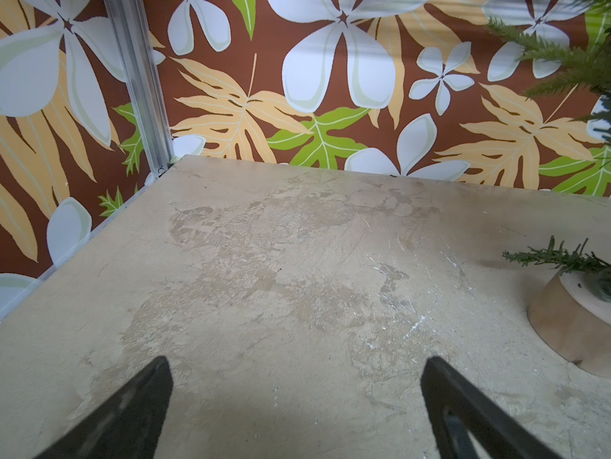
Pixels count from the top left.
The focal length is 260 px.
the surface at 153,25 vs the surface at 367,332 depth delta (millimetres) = 158
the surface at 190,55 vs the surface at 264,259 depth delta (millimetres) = 122
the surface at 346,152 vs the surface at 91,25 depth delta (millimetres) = 158
